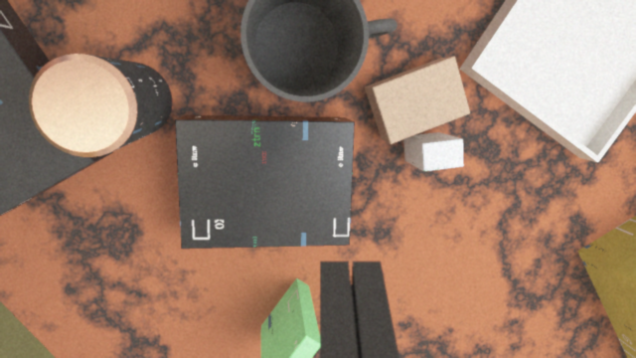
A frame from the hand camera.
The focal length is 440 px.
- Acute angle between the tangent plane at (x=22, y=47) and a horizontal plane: 90°
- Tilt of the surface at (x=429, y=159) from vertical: 89°
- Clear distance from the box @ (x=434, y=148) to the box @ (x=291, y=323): 16.3 cm
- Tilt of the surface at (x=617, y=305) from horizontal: 90°
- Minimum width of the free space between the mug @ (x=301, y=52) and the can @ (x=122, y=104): 7.5 cm
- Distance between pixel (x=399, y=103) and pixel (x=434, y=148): 5.1 cm
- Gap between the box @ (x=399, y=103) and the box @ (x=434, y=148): 0.5 cm
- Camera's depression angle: 76°
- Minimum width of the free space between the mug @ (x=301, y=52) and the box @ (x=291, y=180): 1.9 cm
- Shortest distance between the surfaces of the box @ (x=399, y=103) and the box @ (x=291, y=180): 2.8 cm
